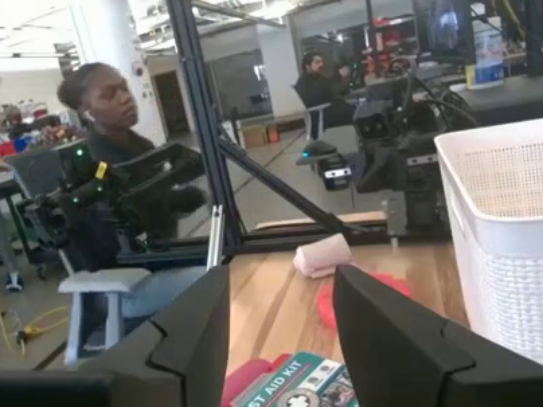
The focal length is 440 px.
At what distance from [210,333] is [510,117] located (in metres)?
1.178

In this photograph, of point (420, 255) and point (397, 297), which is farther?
point (420, 255)

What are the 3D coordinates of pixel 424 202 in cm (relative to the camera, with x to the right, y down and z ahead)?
(26.2, -0.2, 77.1)

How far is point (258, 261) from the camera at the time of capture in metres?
0.818

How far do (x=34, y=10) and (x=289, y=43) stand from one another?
272.0cm

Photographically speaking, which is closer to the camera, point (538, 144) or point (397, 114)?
point (538, 144)

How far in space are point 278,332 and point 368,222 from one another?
35.6 cm

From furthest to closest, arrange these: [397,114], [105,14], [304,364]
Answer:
1. [105,14]
2. [397,114]
3. [304,364]

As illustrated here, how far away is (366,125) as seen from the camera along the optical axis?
25.95 inches

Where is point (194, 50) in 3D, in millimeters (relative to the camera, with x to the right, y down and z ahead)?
(-140, -275, 773)

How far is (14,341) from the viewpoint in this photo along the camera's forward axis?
2.418 meters

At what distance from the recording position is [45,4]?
440.1 cm

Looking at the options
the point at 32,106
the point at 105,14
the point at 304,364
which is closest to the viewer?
the point at 304,364

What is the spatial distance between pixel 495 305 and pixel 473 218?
0.061 metres

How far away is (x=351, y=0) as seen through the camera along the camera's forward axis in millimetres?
4658

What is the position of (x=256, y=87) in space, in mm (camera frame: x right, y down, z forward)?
(-179, -1276, 4818)

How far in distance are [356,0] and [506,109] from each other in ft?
13.387

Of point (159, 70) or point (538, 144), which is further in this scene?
point (159, 70)

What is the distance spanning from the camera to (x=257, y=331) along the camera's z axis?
590 mm

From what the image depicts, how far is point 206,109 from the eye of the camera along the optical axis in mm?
798

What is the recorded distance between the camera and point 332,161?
0.671 meters

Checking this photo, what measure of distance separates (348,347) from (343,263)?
0.648 meters

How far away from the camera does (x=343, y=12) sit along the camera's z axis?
4.688 metres
